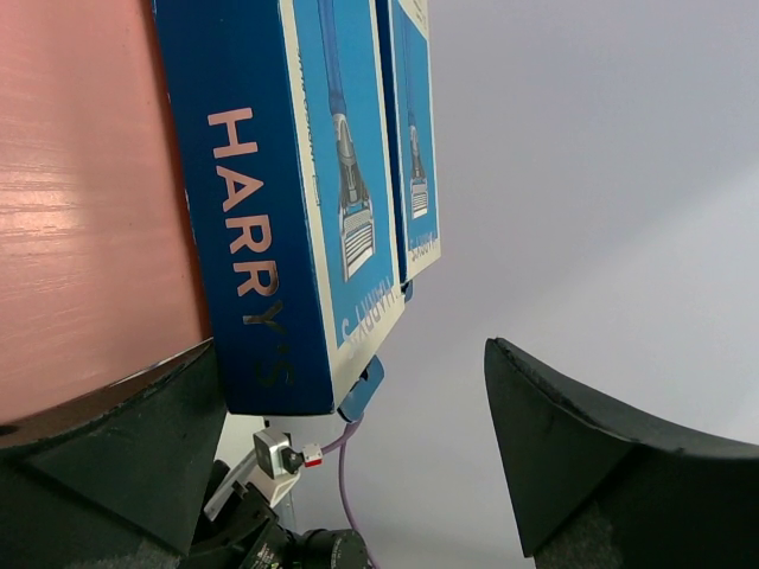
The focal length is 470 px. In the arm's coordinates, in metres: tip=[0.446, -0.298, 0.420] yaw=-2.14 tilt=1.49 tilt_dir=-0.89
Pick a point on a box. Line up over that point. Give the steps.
Box: pixel (275, 82)
Spot straight below the gripper: (354, 343)
Offset right in the picture ~ -0.060 m
Offset up in the picture ~ 0.052 m
Picture right, in the arm's axes = (cos(yaw), sin(yaw)) = (cos(-2.14), sin(-2.14)) = (-0.539, -0.842)
Picture up, in the arm's axes = (-sin(yaw), cos(yaw)) = (0.842, -0.539)
Move = offset right * picture right + offset up * picture up = -0.060 * (-0.539, -0.842) + 0.052 * (0.842, -0.539) = (0.076, 0.022) m
Goal = tip + move = (0.446, -0.298) + (0.076, 0.022) = (0.522, -0.276) m
Length of the move = sqrt(0.076**2 + 0.022**2) = 0.079 m
Lined up before the move (within 0.02 m)? 0.079 >= 0.02, so no
